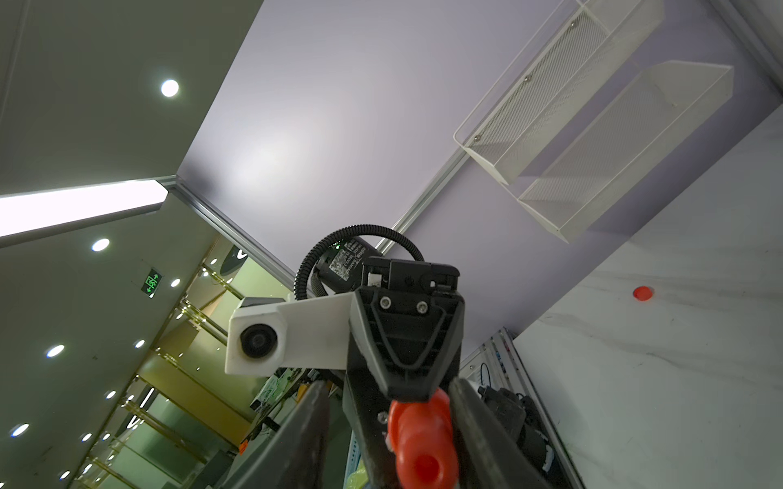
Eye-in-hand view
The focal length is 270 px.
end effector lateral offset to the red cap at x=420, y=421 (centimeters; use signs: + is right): 1.1
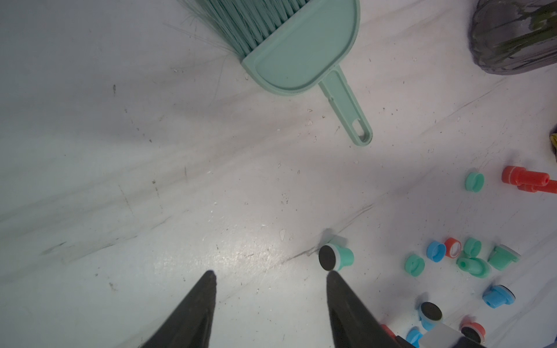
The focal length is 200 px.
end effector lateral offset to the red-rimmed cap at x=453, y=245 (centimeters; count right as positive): 25.5
